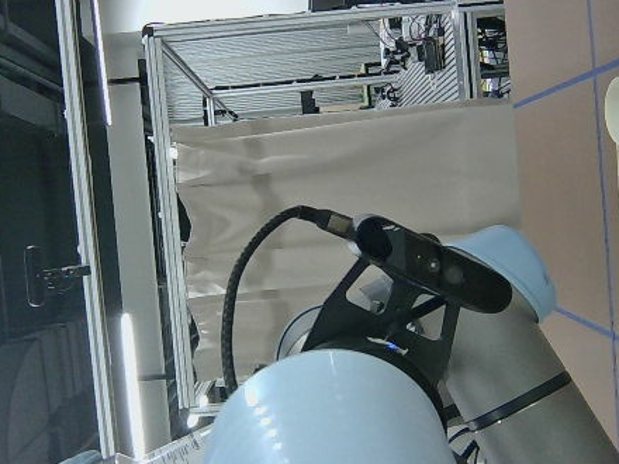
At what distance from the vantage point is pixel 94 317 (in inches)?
54.39

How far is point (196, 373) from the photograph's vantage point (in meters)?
2.039

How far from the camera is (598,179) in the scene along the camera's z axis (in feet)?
3.247

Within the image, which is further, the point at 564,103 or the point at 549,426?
the point at 564,103

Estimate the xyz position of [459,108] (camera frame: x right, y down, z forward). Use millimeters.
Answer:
(442, -364, 1914)

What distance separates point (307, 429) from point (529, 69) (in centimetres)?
116.5

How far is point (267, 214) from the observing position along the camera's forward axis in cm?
198.1

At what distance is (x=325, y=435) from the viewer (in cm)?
22.6

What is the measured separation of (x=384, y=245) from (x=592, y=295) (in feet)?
2.779

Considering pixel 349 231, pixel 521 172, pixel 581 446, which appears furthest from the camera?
pixel 521 172

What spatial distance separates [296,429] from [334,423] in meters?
0.013

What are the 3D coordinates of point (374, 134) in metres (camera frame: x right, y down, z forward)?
(0.195, -0.292, 1.933)

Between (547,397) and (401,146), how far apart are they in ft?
5.213

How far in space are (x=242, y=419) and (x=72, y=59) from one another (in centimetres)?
127.8

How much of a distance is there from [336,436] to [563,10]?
1.024 m

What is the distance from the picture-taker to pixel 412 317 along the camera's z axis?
0.350 metres

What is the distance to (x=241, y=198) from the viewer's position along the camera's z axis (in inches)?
77.84

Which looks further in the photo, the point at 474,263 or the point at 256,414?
the point at 474,263

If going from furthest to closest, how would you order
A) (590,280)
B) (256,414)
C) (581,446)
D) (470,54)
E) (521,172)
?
(470,54) > (521,172) > (590,280) > (581,446) > (256,414)

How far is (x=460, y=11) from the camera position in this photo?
195.2cm

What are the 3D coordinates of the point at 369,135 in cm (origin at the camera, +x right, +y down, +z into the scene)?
(17.8, -28.8, 193.4)

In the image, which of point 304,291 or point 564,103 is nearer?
point 564,103

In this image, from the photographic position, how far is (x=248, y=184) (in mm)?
1968
